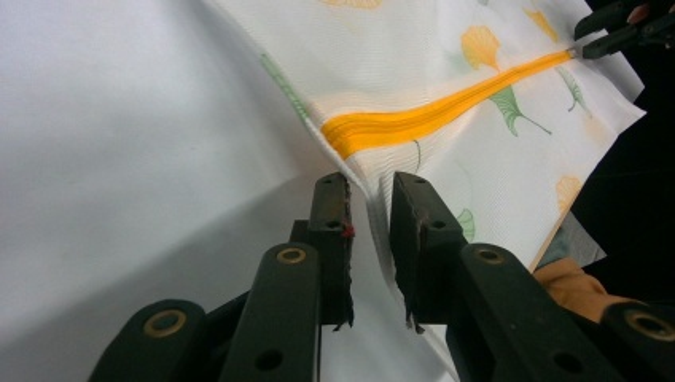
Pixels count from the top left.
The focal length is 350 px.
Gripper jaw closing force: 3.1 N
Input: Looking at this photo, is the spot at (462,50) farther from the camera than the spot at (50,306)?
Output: yep
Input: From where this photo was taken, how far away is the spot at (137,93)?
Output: 102 millimeters
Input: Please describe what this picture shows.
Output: A dark gripper with two jaws is positioned at the edge of a white, leaf-patterned fabric item with a yellow-orange zipper, above a pale surface, while another dark gripper is partly visible at the upper right.
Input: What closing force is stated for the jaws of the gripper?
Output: The stated force is 3.1 N.
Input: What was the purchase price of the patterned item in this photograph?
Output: The purchase price cannot be determined from the photograph.
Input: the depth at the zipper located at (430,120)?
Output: 182 millimeters
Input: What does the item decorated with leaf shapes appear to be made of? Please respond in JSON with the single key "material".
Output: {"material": "fabric"}
